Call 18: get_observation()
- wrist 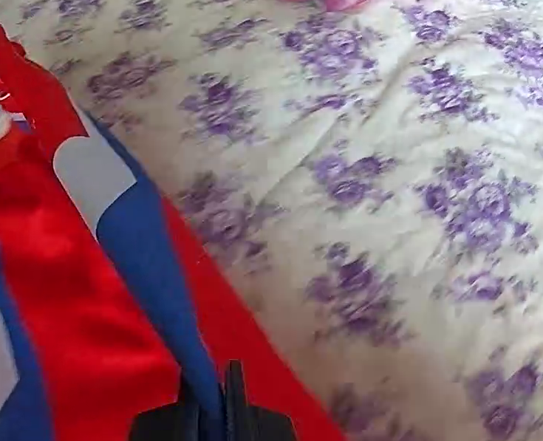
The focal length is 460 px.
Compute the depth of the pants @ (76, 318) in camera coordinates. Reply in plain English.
Roughly 25.2 cm.

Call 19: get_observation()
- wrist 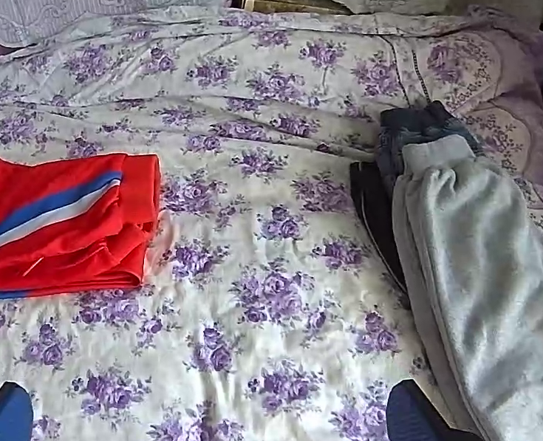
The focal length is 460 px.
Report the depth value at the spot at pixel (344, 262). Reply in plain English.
Looks like 47.7 cm.

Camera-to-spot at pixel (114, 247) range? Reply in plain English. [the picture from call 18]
The spot at pixel (114, 247) sits about 13.0 cm away.

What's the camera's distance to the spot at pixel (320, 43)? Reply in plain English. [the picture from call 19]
About 61.4 cm.

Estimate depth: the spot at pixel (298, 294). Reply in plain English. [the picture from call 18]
Approximately 25.3 cm.

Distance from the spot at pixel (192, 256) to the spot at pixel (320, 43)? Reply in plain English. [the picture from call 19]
That's roughly 36.2 cm.

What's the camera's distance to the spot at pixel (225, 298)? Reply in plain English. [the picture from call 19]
Somewhere near 43.5 cm.

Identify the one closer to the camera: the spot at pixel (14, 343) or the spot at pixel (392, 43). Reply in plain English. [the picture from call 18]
It's the spot at pixel (14, 343).

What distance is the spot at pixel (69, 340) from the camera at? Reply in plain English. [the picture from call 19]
About 38.1 cm from the camera.

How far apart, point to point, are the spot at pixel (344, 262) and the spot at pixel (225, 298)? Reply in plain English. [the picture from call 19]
Approximately 13.2 cm.

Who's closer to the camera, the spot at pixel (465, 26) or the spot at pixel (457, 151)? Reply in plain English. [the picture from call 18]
The spot at pixel (457, 151) is the nearer one.

